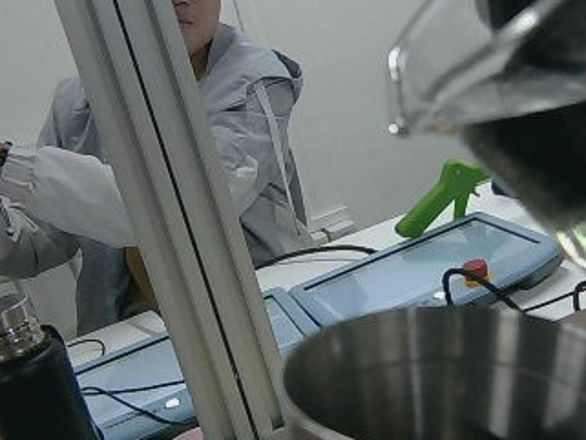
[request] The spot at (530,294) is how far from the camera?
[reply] 0.94 metres.
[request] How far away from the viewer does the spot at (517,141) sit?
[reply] 0.12 metres.
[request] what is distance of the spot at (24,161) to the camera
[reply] 1.15 metres.
